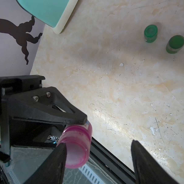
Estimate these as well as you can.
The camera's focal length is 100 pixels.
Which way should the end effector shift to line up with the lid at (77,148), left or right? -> Left, I think.
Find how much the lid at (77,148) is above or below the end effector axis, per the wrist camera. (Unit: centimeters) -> I'd say 0.4 cm down.
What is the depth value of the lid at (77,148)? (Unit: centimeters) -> It's 9.8 cm away.
